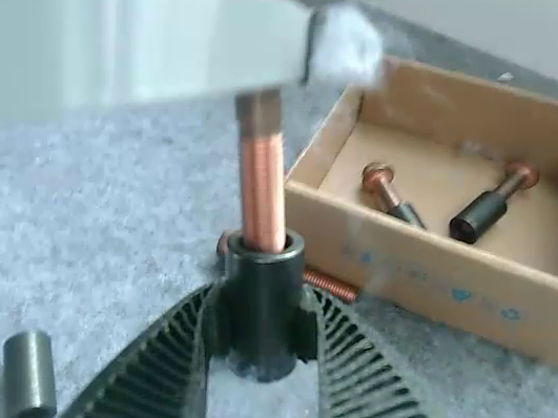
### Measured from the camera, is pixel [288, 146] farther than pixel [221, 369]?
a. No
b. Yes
b

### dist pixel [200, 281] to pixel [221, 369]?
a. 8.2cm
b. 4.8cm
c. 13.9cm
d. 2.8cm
b

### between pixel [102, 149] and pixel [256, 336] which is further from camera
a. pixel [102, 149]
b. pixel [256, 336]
a

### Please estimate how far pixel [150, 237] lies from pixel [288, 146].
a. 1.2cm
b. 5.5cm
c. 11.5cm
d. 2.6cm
c

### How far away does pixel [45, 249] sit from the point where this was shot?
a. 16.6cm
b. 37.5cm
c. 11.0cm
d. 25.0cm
d

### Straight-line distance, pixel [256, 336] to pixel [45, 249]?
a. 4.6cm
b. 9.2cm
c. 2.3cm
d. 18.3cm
d

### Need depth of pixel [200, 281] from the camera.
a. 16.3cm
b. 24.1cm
b

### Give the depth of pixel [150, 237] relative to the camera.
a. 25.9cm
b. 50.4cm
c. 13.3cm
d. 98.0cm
a

